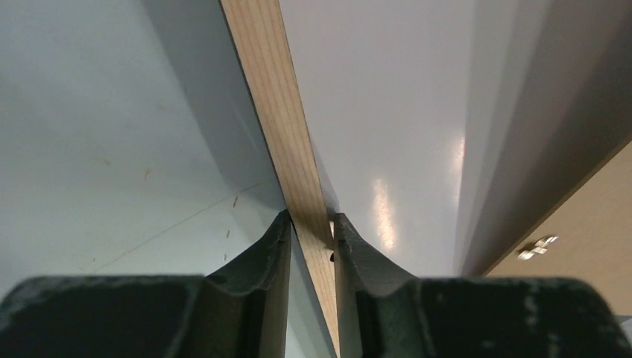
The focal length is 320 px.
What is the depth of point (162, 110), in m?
0.113
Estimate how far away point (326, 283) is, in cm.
17.3
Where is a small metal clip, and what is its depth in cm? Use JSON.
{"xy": [538, 248], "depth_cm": 20.3}
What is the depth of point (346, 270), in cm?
8.7
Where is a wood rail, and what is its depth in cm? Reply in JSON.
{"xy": [275, 97], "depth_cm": 11.2}
